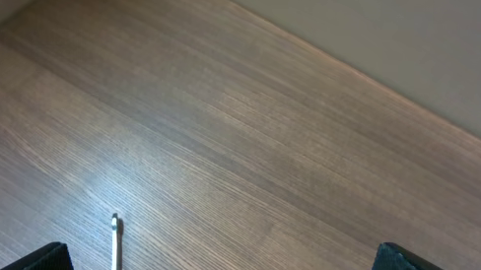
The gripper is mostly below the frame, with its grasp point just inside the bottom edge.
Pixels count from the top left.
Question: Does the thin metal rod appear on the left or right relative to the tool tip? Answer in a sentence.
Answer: Relative to the gripper, the thin metal rod is on the left.

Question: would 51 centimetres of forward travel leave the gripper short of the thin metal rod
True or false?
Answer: false

